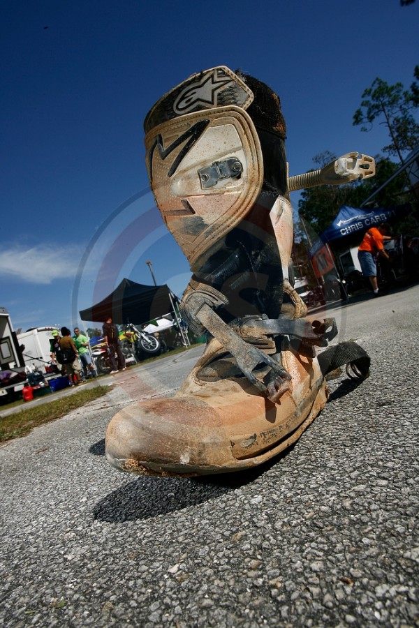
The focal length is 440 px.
the boot sole camera distance: 37.4 cm
the boot buckle near [220, 172] camera distance: 46.7 cm
pixel [251, 331] camera distance: 45.8 cm
pixel [227, 151] camera distance: 46.6 cm
pixel [251, 254] camera distance: 52.3 cm
pixel [211, 226] camera distance: 47.9 cm
the boot buckle near [220, 172] ↔ the boot sole near [236, 448] distance: 28.0 cm
